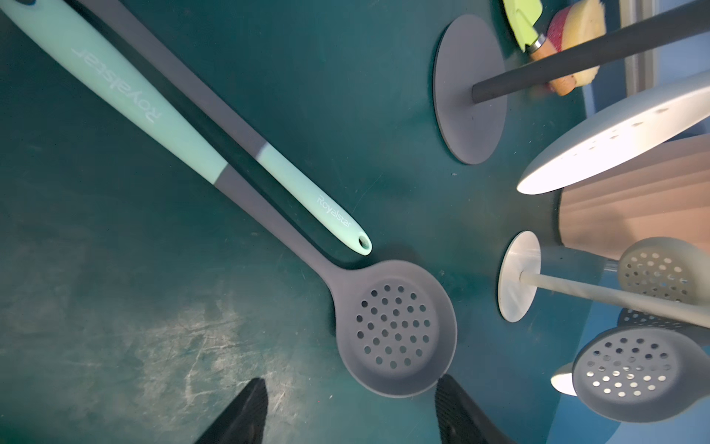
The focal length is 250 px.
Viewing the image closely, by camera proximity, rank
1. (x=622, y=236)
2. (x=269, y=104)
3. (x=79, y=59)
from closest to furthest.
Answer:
(x=79, y=59), (x=269, y=104), (x=622, y=236)

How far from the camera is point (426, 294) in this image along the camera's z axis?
22.1 centimetres

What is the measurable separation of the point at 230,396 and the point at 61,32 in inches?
7.99

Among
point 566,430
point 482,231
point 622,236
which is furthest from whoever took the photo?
point 566,430

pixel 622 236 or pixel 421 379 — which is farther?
pixel 622 236

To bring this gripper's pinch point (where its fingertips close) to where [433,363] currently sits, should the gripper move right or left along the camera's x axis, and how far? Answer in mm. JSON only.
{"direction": "right", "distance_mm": 69}

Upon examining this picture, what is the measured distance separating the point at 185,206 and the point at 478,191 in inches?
11.94

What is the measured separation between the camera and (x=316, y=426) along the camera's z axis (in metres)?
0.215

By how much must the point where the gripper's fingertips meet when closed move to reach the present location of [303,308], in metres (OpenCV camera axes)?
(-0.037, -0.001, 0.099)

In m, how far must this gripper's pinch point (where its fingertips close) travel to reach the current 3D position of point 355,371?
0.117

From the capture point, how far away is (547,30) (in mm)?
345

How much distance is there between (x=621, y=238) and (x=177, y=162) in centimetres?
57.8

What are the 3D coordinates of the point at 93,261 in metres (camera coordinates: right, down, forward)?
(-0.131, 0.010, 0.126)

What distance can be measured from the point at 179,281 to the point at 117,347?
0.141ft

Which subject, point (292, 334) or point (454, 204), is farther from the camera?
point (454, 204)

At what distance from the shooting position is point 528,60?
0.331 meters

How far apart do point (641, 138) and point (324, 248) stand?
0.249 m

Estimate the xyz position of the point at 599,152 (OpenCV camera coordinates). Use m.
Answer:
(0.193, -0.064, 0.192)

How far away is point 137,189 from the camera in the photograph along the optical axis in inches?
5.16

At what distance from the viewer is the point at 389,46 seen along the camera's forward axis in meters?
0.208

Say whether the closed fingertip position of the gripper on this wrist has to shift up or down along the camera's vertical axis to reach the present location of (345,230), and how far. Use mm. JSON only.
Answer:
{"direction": "up", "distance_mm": 58}

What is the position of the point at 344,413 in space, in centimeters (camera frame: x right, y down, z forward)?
(-0.6, 15.0, 23.0)

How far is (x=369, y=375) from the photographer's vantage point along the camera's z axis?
20.5 cm

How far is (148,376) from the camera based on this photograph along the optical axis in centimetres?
14.5

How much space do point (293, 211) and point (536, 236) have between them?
16.71 inches

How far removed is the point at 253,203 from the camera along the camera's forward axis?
0.161 metres

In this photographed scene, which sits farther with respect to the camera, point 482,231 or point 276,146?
point 482,231
